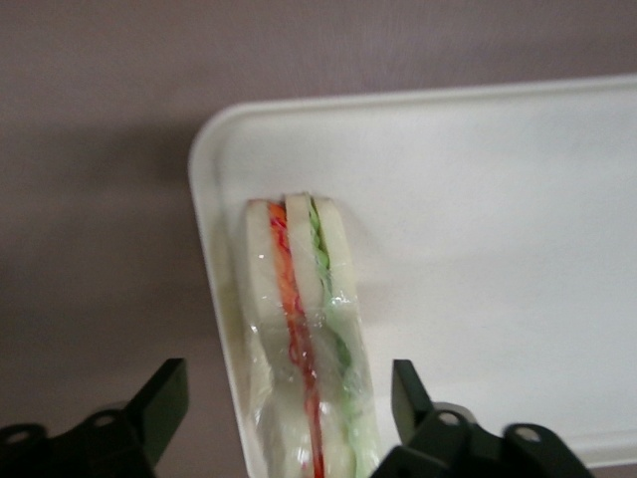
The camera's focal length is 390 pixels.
> Check the distance from my fingertips to the cream tray near column 477, row 248. Roughly is fine.
About 13 centimeters
> how far do I still have to push forward to be even with the sandwich near column 299, row 329
Roughly is fine.
About 1 centimeter
